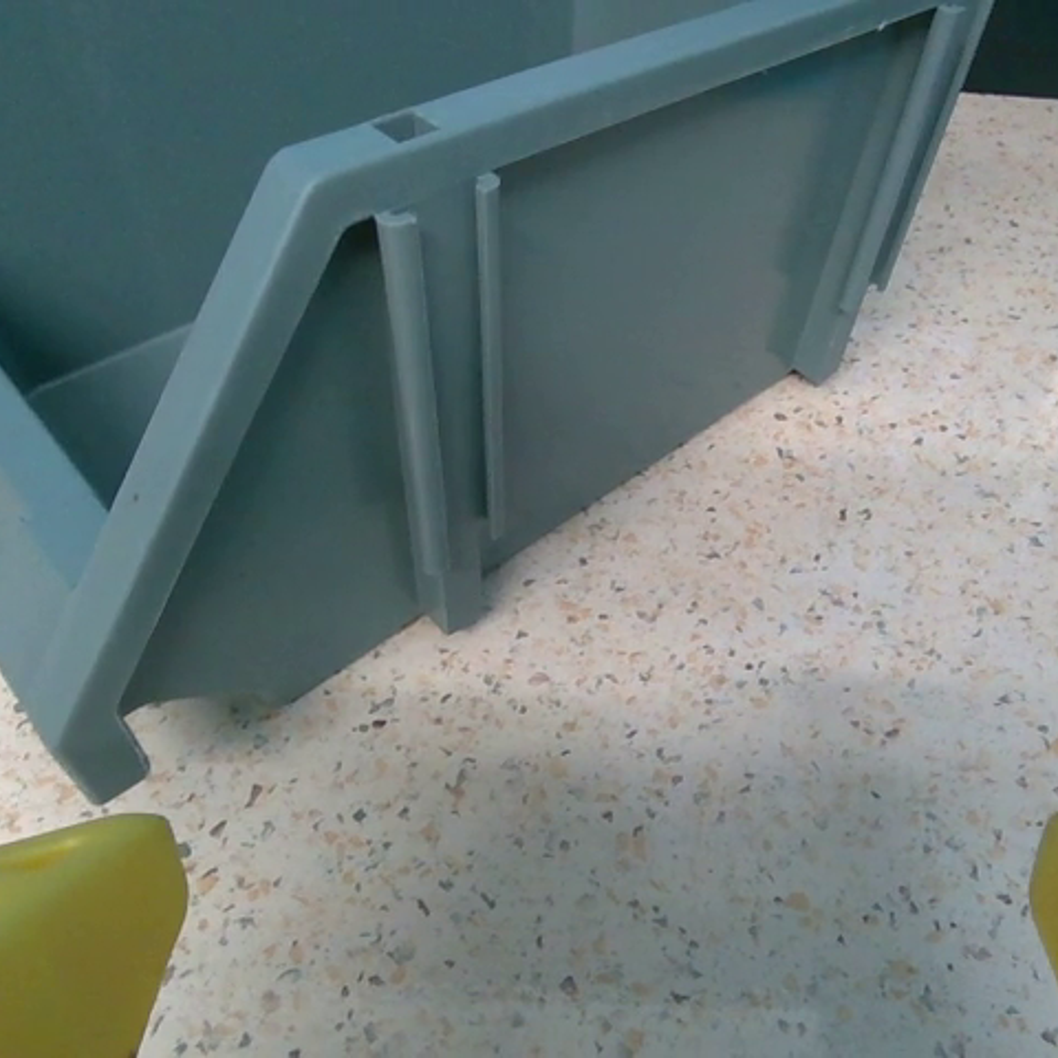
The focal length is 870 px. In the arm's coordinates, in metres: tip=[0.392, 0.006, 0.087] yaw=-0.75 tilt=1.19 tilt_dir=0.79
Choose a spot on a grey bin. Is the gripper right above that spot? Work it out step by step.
Grey bin: at (252, 364)
Spot straight below the gripper: (568, 1026)
Gap right in the picture ≈ -0.047 m
Gap up in the picture ≈ 0.055 m
Picture right, in the arm's axes = (cos(yaw), sin(yaw)) = (cos(-0.75), sin(-0.75)) = (0.732, -0.682)
Picture up, in the arm's axes = (-sin(yaw), cos(yaw)) = (0.682, 0.732)
Move = gap right × picture right + gap up × picture up = -0.047 × (0.732, -0.682) + 0.055 × (0.682, 0.732) = (0.003, 0.072) m
Target = tip + move = (0.392, 0.006) + (0.003, 0.072) = (0.395, 0.078) m
Distance to move = √(0.003² + 0.072²) = 0.072 m
Lined up (within 0.02 m)? 0.072 ≥ 0.02, so no
